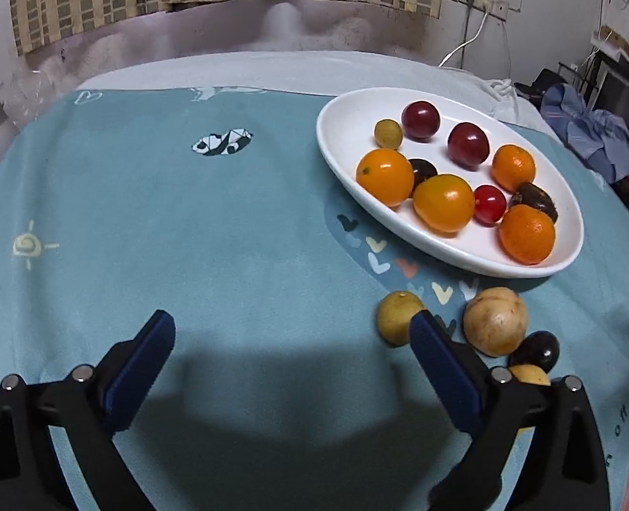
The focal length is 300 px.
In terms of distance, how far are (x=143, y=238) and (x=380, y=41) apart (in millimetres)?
1016

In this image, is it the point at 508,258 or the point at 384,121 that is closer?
the point at 508,258

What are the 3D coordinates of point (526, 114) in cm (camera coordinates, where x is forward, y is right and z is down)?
(35.3, 35.8, -21.7)

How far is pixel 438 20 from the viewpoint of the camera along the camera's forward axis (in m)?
0.735

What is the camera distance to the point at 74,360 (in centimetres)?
10.9

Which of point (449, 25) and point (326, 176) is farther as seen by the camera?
point (449, 25)

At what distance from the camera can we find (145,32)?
62.9cm

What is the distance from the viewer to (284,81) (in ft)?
1.152

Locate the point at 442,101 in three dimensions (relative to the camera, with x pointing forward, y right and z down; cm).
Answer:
(29.0, 15.5, -17.5)

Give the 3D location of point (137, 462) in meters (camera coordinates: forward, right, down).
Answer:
(0.090, -0.075, 0.096)

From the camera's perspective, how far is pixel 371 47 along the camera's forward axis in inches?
32.19

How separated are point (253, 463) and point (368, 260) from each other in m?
0.126

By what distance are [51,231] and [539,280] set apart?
0.363m

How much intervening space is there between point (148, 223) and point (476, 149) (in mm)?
271

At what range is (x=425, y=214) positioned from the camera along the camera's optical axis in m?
0.178

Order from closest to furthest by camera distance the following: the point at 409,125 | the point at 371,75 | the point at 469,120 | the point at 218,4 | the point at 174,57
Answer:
the point at 409,125 < the point at 469,120 < the point at 371,75 < the point at 218,4 < the point at 174,57

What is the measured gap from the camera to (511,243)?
0.548ft

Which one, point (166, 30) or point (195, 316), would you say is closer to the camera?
point (195, 316)

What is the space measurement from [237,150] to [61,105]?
1.134 ft

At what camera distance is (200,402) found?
11.6cm

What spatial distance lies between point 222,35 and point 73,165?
2.618ft

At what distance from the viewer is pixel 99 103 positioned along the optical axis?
0.953 feet

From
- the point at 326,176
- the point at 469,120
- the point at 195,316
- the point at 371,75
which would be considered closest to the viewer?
the point at 195,316
